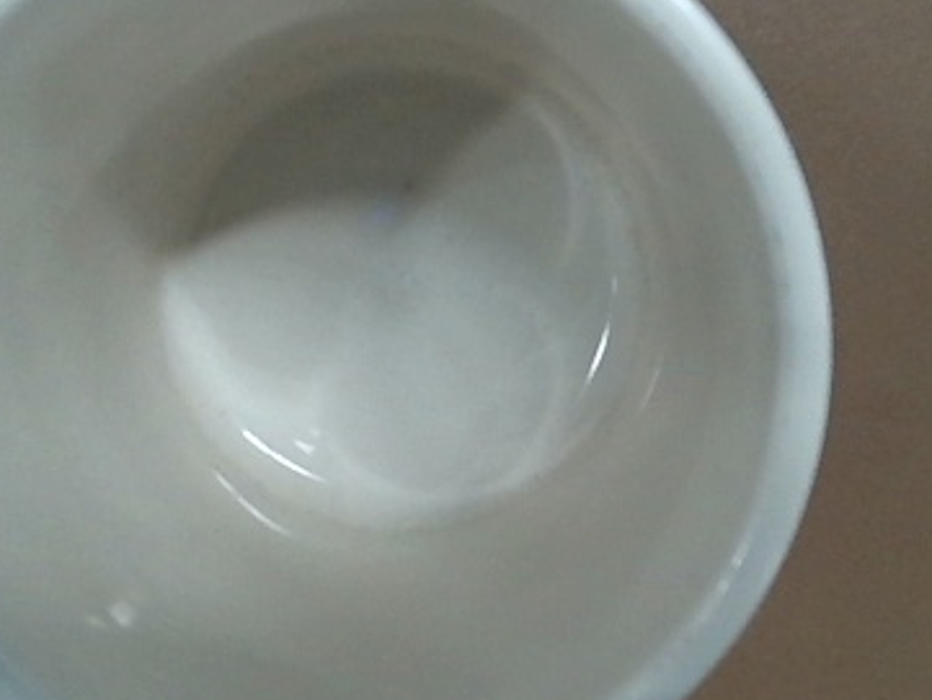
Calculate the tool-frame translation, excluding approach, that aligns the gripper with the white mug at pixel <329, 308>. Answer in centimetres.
Left: 1.2 cm, up: 5.4 cm

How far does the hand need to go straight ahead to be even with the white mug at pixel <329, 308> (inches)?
0.7 in

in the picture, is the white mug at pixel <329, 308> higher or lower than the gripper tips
Higher

